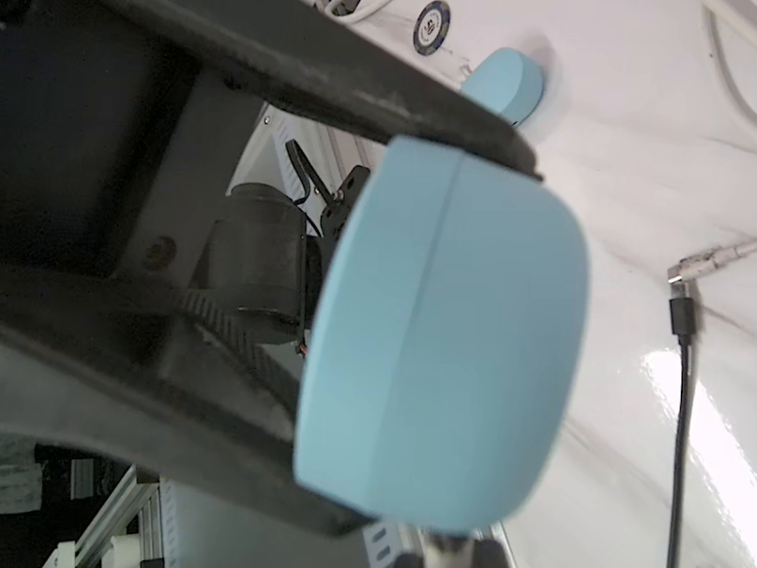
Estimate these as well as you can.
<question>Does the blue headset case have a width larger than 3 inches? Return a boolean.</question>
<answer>False</answer>
